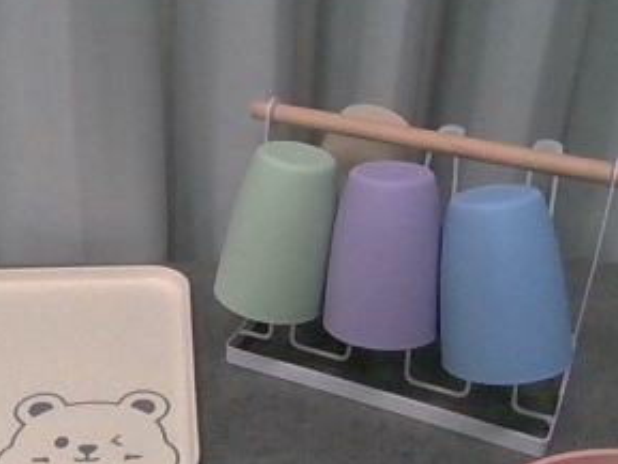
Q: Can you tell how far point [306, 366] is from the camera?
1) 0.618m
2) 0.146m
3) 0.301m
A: 1
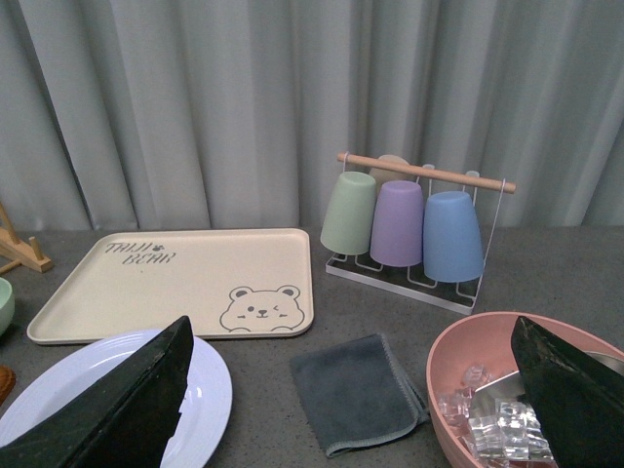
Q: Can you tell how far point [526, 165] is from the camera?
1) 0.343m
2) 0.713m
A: 2
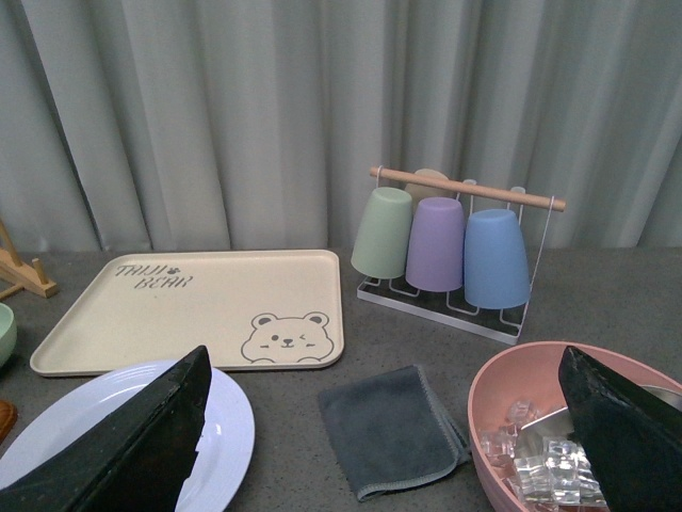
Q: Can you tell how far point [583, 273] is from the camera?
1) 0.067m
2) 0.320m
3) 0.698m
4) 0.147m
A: 3
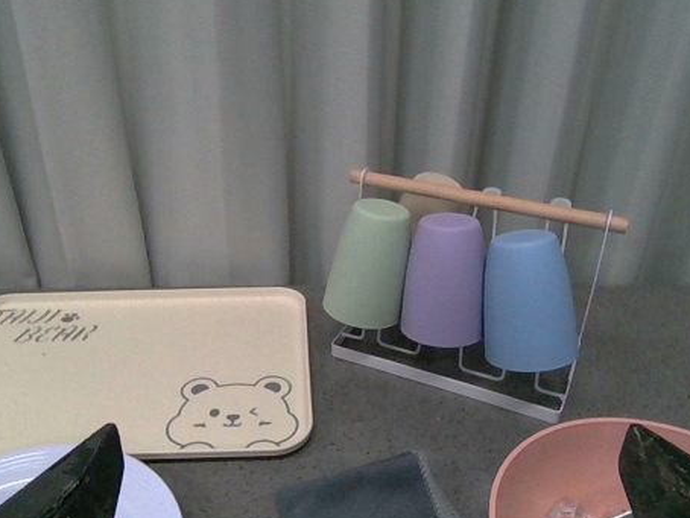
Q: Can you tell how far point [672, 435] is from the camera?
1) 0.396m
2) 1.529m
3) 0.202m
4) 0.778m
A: 1
